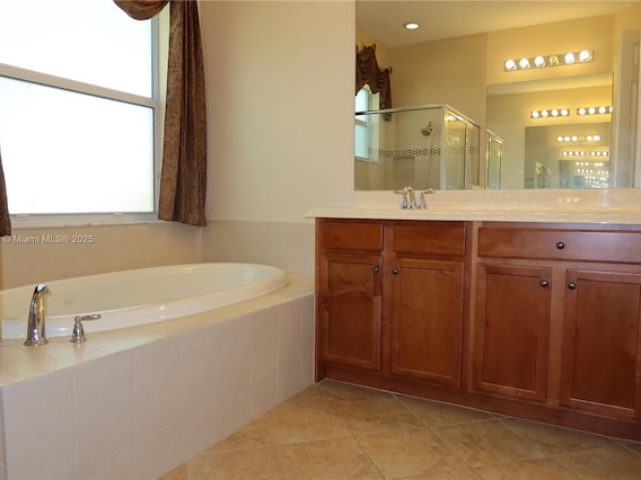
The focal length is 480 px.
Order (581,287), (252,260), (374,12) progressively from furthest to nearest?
1. (252,260)
2. (374,12)
3. (581,287)

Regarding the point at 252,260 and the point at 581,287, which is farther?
the point at 252,260

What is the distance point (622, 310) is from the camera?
1.73 metres

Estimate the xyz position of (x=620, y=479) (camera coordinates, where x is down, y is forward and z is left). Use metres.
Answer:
(0.80, 1.60, -1.00)

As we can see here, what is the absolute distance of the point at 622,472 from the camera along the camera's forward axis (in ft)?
5.39

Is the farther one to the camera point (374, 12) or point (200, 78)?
point (200, 78)

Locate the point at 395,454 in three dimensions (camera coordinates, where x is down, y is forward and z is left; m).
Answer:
(0.79, 1.74, -0.27)

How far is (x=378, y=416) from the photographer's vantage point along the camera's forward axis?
2.05 metres

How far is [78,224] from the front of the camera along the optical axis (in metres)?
2.57

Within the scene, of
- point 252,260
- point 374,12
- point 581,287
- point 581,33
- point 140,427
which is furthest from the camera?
point 252,260

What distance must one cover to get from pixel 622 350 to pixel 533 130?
109 cm

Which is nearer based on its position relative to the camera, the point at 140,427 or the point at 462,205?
the point at 140,427

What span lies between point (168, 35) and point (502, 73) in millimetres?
2120

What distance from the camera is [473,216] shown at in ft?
6.36

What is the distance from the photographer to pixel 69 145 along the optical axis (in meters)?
2.64

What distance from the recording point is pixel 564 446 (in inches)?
71.4

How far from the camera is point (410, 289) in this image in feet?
6.98

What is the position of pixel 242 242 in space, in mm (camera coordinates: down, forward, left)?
(19, 3237, 537)

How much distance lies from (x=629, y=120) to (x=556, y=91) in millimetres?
329

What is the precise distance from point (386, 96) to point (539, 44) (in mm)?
795

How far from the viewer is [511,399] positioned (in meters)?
1.94

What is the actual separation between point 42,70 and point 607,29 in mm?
2757

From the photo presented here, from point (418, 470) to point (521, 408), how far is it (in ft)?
2.08
